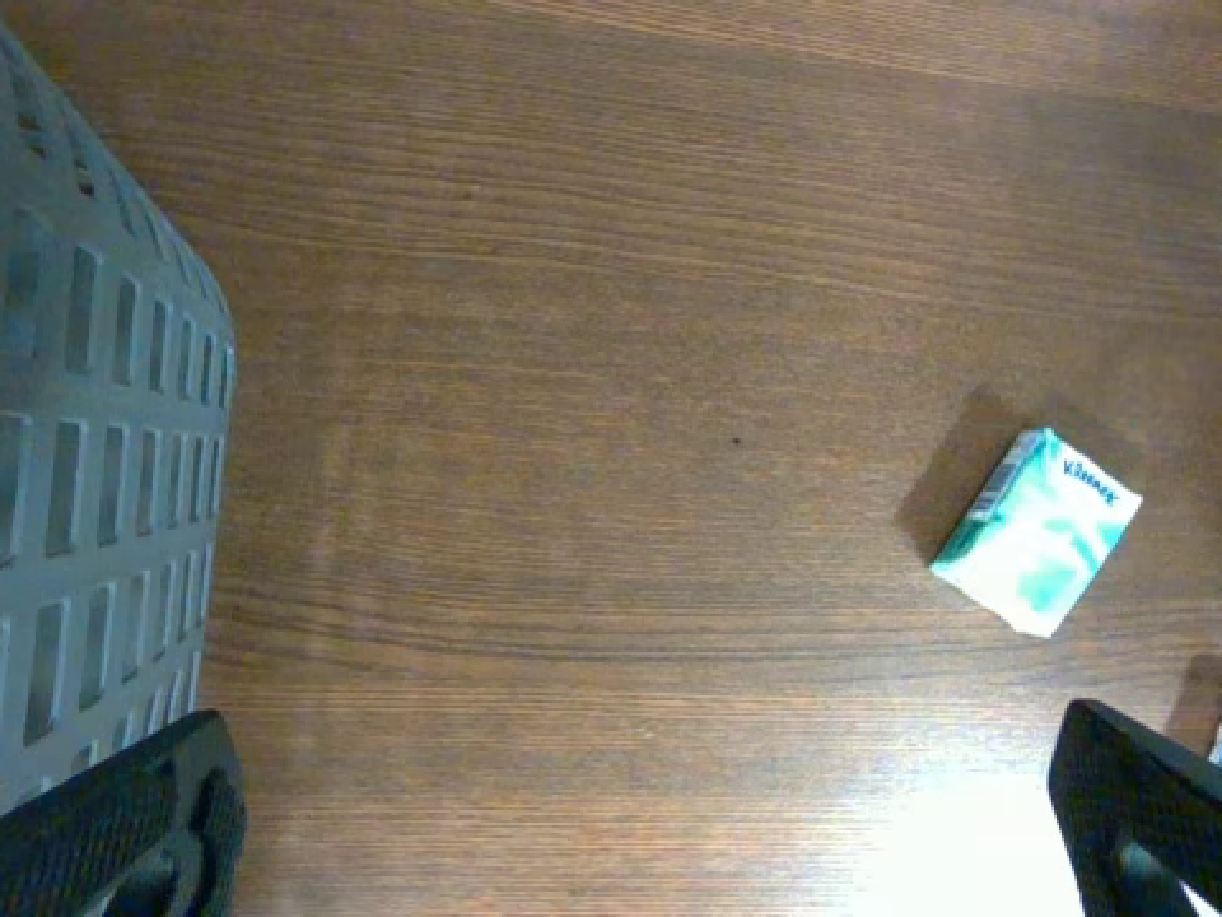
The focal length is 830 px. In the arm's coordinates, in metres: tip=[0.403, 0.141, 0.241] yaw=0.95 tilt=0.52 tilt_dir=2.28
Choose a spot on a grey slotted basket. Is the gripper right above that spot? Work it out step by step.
Grey slotted basket: at (34, 345)
Spot straight below the gripper: (567, 568)
Offset right in the image ≈ -0.105 m
Offset up in the image ≈ 0.055 m
Image right, in the arm's axes = (cos(yaw), sin(yaw)) = (cos(0.95), sin(0.95)) = (0.582, 0.813)
Image up, in the arm's axes = (-sin(yaw), cos(yaw)) = (-0.813, 0.582)
Move = offset right × image right + offset up × image up = -0.105 × (0.582, 0.813) + 0.055 × (-0.813, 0.582) = (-0.106, -0.053) m
Target = tip + move = (0.403, 0.141) + (-0.106, -0.053) = (0.297, 0.088) m
Length of the move = √((-0.106)² + (-0.053)²) = 0.119 m
Lined up (within 0.02 m)? 0.119 ≥ 0.02, so no
